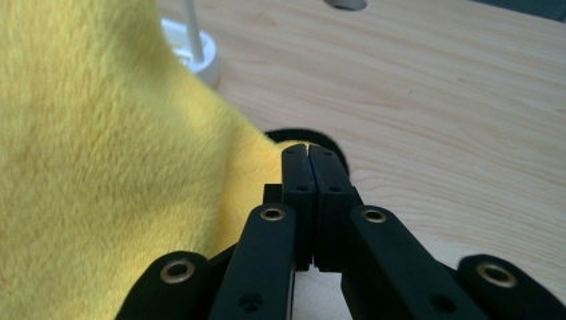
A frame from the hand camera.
The surface at (446, 174) or the surface at (469, 51): which one is nearer the camera?
surface at (446, 174)
How far apart, point to point, are the surface at (469, 51) and the surface at (327, 283), in cm? Digits only.
26.4
I need the actual distance from the surface at (458, 127) to the surface at (298, 94), not the on-screen one. [cm] Digits only.
12.0
The surface at (298, 94) is less than 47 centimetres from camera, true? Reply YES or NO.
YES
Quick one: depth of the surface at (458, 127), in cm? Digits only.
21.0
Seen from the camera, which is farther off, the surface at (417, 130) or the surface at (327, 283)?
surface at (417, 130)
the depth at the surface at (441, 60), in cm? Digits only.
26.3
